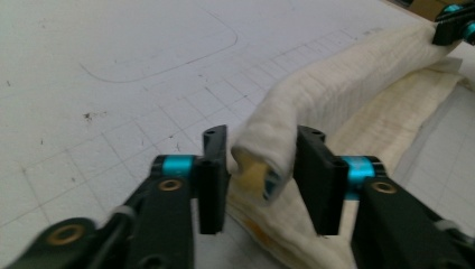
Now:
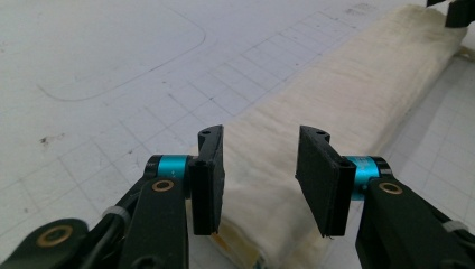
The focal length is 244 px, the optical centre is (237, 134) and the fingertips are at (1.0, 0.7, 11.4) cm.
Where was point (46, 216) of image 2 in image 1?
[92, 187]
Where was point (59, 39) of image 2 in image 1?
[98, 23]
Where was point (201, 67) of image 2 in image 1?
[234, 66]
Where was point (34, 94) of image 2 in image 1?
[75, 71]
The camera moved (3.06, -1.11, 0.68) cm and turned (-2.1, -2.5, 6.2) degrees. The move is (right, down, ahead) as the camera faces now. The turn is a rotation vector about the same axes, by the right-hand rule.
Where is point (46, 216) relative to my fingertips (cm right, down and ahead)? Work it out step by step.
Match in image 1: (92, 187)
Lens distortion: small
With the camera's turn undone = (92, 187) rotated by (2.1, 2.5, -6.2) degrees = (113, 191)
Shift in x = 113 - 46 = 67 px
Pixels from centre = 113 - 237 = -124 px
Depth = (focal length * move right - pixels from centre * move ahead) / shift = (244 * 3.06 - (-124) * 0.68) / 67 = (746.64 - (-84.32)) / 67 = 830.96 / 67 = 12.4 cm
Right of the camera = (x - centre x) * depth / focal length = (46 - 237) * 12.4 / 244 = -9.7 cm
Down from the camera = (y - centre y) * depth / focal length = (216 - 134) * 12.4 / 244 = 4.2 cm
Offset = (right, down, depth) - fingertips = (-9.7, 4.2, 12.4) - (1.0, 0.7, 11.4) = (-10.7, 3.5, 1.0) cm
Is that point where the fingertips would close? no
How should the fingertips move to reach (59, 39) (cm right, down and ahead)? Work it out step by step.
Match in image 1: (98, 23)
Lens distortion: small
With the camera's turn undone = (98, 23) rotated by (2.1, 2.5, -6.2) degrees = (98, 30)
Shift in x = 98 - 59 = 39 px
Pixels from centre = 98 - 237 = -139 px
Depth = (focal length * move right - pixels from centre * move ahead) / shift = (244 * 3.06 - (-139) * 0.68) / 39 = (746.64 - (-94.52)) / 39 = 841.16 / 39 = 21.6 cm
Right of the camera ≈ -15.9 cm
Down from the camera ≈ -8.5 cm
Offset = (right, down, depth) - fingertips = (-15.9, -8.5, 21.6) - (1.0, 0.7, 11.4) = (-16.9, -9.2, 10.2) cm
Is that point where the fingertips would close? no
